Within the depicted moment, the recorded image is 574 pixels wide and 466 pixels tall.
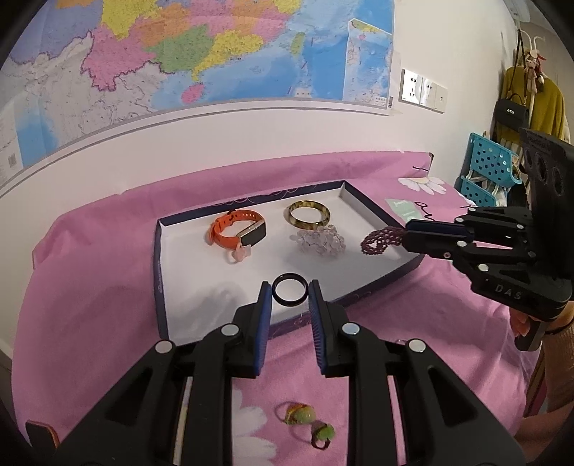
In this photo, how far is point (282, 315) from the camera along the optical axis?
0.200 metres

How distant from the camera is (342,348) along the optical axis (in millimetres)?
72

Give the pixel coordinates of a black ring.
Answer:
[290, 289]

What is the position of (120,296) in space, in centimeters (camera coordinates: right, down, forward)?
(-19.4, 7.5, 19.2)

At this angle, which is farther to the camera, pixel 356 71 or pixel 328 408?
pixel 356 71

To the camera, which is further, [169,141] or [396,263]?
[169,141]

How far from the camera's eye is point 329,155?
42.9 centimetres

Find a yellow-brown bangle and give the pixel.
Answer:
(309, 214)

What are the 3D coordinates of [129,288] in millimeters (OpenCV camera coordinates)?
(-185, 67, 202)

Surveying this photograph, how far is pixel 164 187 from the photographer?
0.313m

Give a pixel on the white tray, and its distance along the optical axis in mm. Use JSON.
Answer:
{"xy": [187, 287], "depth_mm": 214}

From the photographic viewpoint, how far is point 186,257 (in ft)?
0.807

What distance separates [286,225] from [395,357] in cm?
24.8

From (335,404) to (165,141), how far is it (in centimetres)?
39.5

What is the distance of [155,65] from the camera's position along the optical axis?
0.677ft

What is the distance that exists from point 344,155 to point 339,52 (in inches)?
8.69

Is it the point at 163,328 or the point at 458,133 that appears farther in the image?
the point at 458,133

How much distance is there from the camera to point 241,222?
0.998ft

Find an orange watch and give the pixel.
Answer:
[239,233]

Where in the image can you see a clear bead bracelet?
(319, 243)

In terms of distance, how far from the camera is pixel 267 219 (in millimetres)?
311

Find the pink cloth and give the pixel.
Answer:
[90, 287]

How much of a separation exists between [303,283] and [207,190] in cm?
27.7
